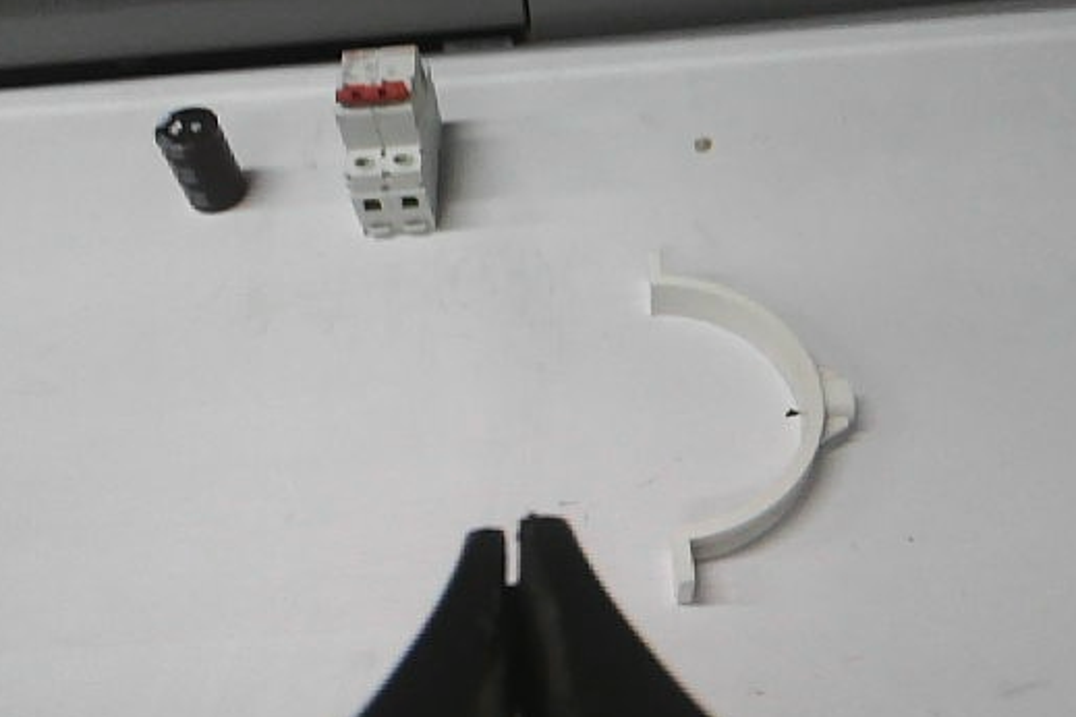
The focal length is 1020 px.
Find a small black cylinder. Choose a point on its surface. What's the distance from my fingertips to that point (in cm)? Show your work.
Where the fingertips would meet: at (535, 604), depth ≈ 11.7 cm
Small black cylinder: at (191, 139), depth ≈ 47.4 cm
Forward = object depth - fingertip depth = 47.4 - 11.7 = 35.7 cm
Right of the fingertips ≈ -15.0 cm
Down from the fingertips ≈ -11.7 cm
Straight-line distance = √(forward² + right² + down²) = √(35.7² + (-15.0)² + (-11.7)²) = 40.5 cm
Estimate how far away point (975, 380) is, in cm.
40.5
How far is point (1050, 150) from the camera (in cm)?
47.4
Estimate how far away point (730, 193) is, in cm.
48.0
